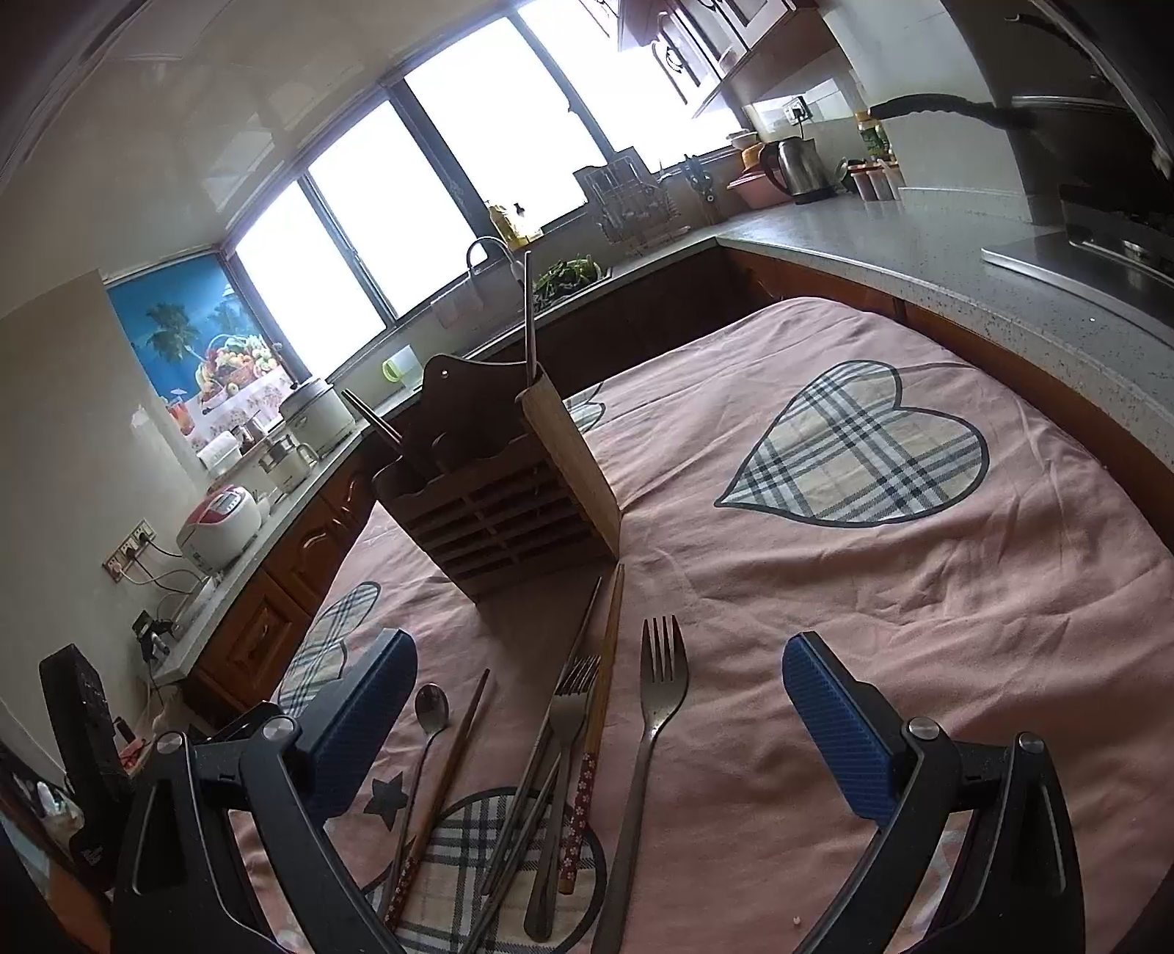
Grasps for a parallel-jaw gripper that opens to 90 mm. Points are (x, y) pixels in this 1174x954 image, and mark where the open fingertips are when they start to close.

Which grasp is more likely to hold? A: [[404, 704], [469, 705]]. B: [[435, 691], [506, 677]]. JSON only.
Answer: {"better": "A", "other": "finger_hits_object"}

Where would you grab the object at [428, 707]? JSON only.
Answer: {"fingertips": [[408, 703], [464, 701]]}

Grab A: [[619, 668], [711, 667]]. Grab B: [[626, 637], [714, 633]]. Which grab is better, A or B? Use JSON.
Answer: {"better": "B", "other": "misses"}

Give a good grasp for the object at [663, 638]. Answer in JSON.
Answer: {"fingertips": [[627, 644], [707, 637]]}

